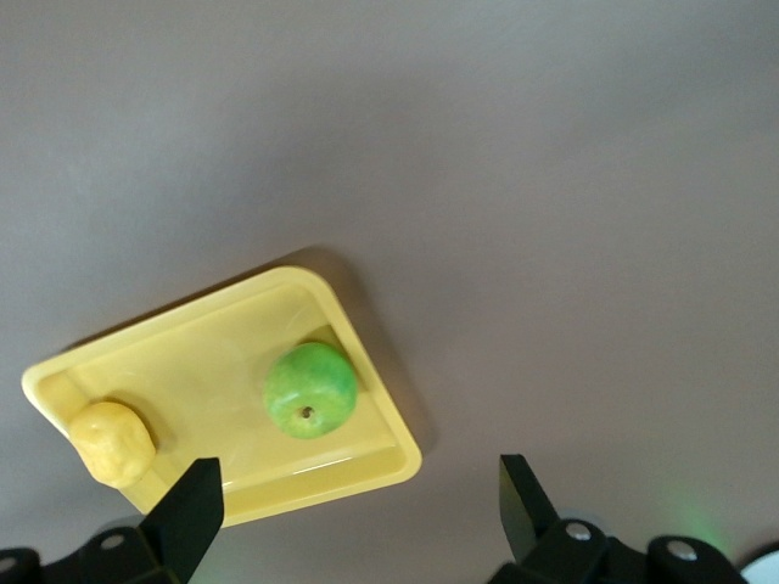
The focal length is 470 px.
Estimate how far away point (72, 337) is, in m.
0.458
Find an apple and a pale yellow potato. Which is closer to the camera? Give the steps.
Apple: pixel (309, 392), depth: about 39.3 cm
Pale yellow potato: pixel (110, 437), depth: about 44.6 cm
Depths: 39.3 < 44.6
Closer: apple
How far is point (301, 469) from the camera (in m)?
0.533
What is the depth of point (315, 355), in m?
0.414
